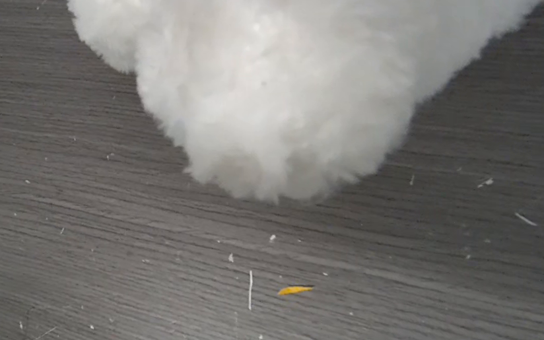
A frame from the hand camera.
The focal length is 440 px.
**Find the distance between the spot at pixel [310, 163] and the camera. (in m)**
0.097 meters.

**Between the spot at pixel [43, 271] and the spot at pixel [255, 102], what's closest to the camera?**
The spot at pixel [255, 102].

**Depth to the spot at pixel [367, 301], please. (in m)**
0.212 meters.

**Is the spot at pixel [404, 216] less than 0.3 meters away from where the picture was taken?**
Yes.

